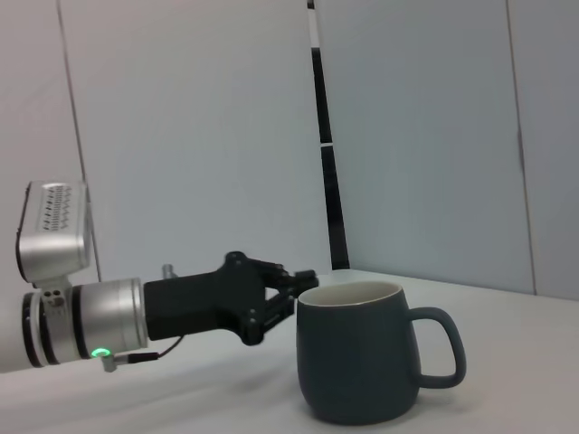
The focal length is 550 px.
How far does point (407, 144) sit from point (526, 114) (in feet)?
0.687

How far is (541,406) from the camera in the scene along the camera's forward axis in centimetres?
39.7

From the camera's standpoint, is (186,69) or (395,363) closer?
(395,363)

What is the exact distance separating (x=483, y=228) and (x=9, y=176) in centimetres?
64.6

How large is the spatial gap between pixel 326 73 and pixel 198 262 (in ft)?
1.345

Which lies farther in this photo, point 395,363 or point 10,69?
point 10,69

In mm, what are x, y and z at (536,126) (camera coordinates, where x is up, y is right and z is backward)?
(109, 285, -654)

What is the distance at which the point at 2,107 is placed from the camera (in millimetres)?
741

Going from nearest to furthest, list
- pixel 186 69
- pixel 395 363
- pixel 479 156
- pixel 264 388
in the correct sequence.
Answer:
pixel 395 363
pixel 264 388
pixel 479 156
pixel 186 69

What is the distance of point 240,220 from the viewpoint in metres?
0.929

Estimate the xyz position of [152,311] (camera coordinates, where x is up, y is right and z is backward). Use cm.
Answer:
(-7.3, -11.2, -43.0)

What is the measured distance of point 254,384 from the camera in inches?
19.93

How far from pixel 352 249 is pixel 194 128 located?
0.365 meters

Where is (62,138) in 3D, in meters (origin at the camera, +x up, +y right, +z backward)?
(0.113, -0.329, -0.781)

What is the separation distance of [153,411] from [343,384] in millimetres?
178

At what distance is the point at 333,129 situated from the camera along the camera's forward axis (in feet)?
3.314

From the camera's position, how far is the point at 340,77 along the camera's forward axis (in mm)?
956

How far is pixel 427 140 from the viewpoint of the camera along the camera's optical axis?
80.7 cm

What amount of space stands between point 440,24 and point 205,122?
0.385m

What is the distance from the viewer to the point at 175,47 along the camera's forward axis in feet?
2.815

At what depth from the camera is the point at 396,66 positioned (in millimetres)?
832

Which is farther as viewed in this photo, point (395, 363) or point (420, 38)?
point (420, 38)

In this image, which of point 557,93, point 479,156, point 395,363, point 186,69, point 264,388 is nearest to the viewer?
point 395,363
